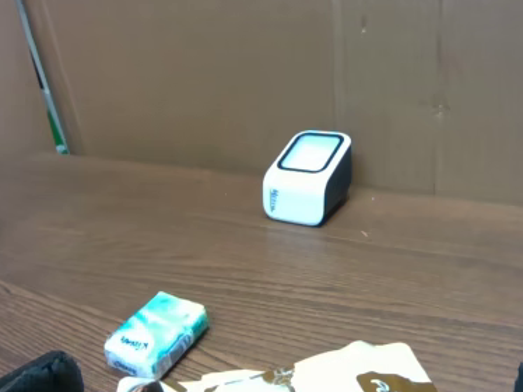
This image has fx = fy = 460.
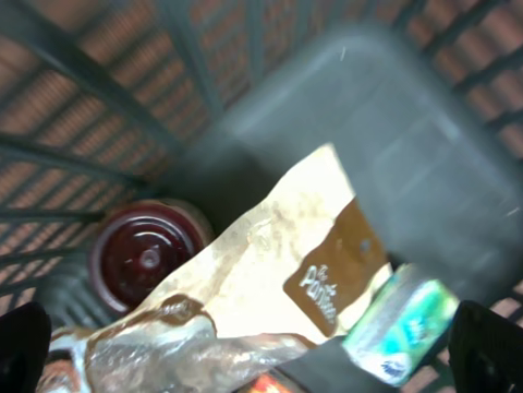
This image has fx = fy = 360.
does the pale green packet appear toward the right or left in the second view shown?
right
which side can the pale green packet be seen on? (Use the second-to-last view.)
left
